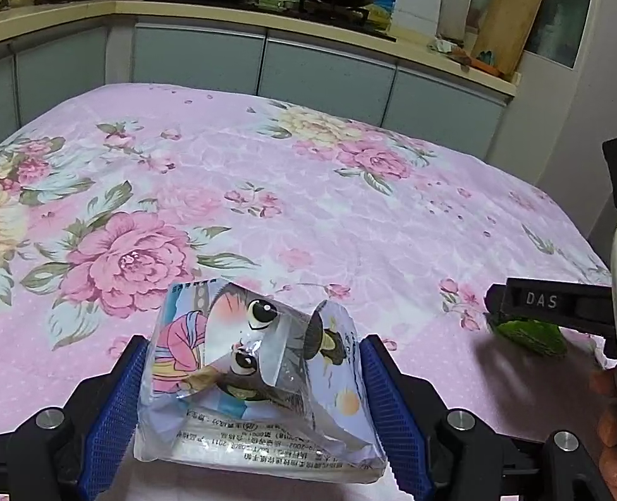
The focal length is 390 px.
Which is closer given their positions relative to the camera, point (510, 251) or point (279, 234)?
point (279, 234)

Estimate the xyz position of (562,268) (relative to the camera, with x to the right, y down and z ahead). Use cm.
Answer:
(24.7, 1.7, 31.7)

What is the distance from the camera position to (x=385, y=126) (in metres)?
1.07

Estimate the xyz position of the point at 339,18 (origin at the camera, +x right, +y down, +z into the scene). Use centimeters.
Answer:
(12.7, -75.4, 111.5)

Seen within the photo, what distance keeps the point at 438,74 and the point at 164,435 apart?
1121mm

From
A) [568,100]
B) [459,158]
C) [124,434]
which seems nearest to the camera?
[124,434]

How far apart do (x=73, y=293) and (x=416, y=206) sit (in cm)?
27.5

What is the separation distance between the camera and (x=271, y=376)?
0.09 m

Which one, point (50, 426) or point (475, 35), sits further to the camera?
point (475, 35)

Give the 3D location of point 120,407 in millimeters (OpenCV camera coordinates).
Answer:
(-43, 37, 79)

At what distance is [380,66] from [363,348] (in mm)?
1025

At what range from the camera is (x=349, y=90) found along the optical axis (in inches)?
39.55

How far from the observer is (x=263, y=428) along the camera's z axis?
9.2 centimetres

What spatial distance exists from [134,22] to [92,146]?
823 mm

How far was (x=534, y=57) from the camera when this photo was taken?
35.11 inches

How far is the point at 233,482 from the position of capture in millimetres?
125

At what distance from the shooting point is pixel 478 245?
308 mm

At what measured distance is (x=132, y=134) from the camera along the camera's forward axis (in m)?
0.31

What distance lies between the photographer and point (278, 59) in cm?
94.4

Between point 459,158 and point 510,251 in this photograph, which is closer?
point 510,251

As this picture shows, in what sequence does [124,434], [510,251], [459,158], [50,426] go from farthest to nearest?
[459,158], [510,251], [124,434], [50,426]

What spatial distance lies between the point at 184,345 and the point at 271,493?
0.08 metres

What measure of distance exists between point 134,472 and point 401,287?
0.18 metres
